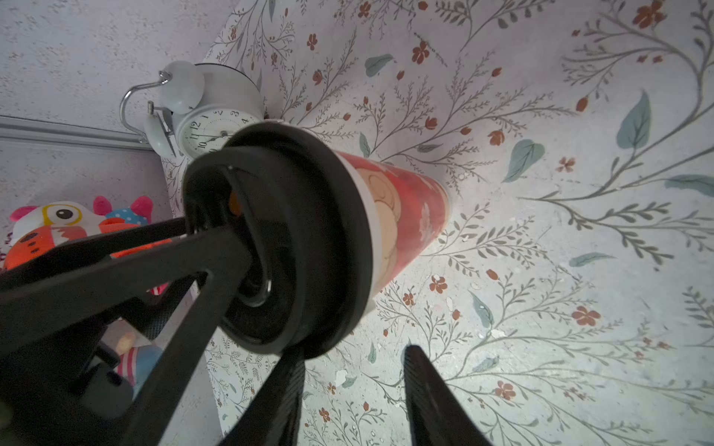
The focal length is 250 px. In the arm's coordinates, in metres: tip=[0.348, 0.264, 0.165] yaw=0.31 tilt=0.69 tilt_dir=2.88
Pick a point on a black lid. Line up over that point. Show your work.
Black lid: at (328, 201)
Spot straight below the gripper: (457, 260)
Error right in the picture ~ -0.005 m
Error up in the picture ~ 0.057 m
Picture right, in the arm's axes = (cos(yaw), sin(yaw)) = (cos(0.31), sin(0.31)) = (0.952, 0.305)
Picture up, in the arm's axes = (-sin(yaw), cos(yaw)) = (-0.305, 0.952)
Move = error right * picture right + error up * picture up = -0.005 * (0.952, 0.305) + 0.057 * (-0.305, 0.952) = (-0.022, 0.053) m
New position = tip + move = (0.348, 0.264) + (-0.022, 0.053) = (0.326, 0.317) m
Distance to move = sqrt((-0.022)**2 + 0.053**2) = 0.057 m
Lined up before moving (within 0.02 m)? 0.057 >= 0.02, so no
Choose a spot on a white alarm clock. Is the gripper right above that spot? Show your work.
White alarm clock: at (216, 123)
Spot straight below the gripper: (457, 260)
Error right in the picture ~ -0.257 m
Error up in the picture ~ 0.131 m
Picture right, in the arm's axes = (cos(yaw), sin(yaw)) = (cos(0.31), sin(0.31)) = (0.952, 0.305)
Picture up, in the arm's axes = (-sin(yaw), cos(yaw)) = (-0.305, 0.952)
Move = error right * picture right + error up * picture up = -0.257 * (0.952, 0.305) + 0.131 * (-0.305, 0.952) = (-0.285, 0.046) m
New position = tip + move = (0.348, 0.264) + (-0.285, 0.046) = (0.063, 0.310) m
Distance to move = sqrt((-0.285)**2 + 0.046**2) = 0.289 m
Lined up (within 0.02 m)? 0.289 >= 0.02, so no
